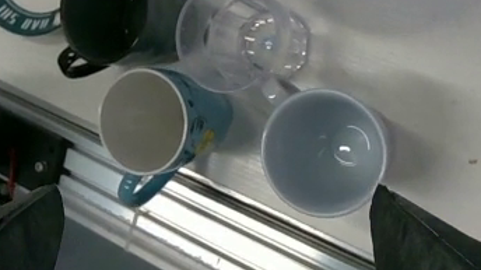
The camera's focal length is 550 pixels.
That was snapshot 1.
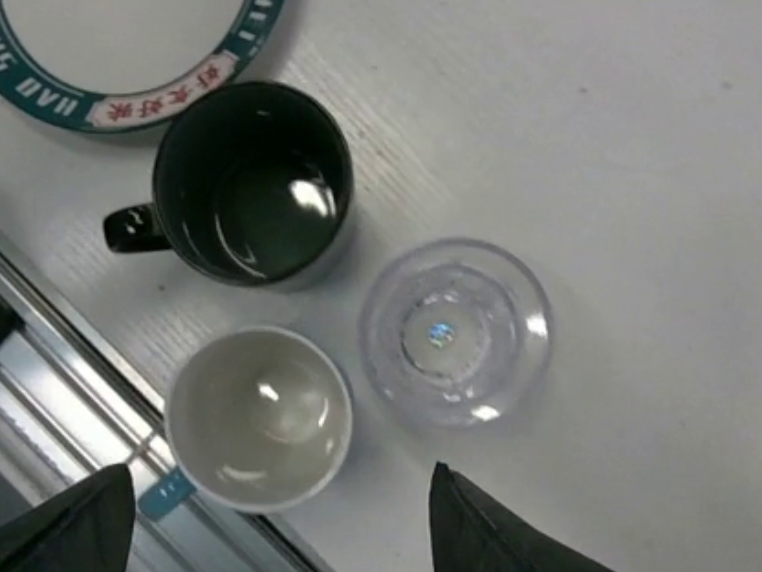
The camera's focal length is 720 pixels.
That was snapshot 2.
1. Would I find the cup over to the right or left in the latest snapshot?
left
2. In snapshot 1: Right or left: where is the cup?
left
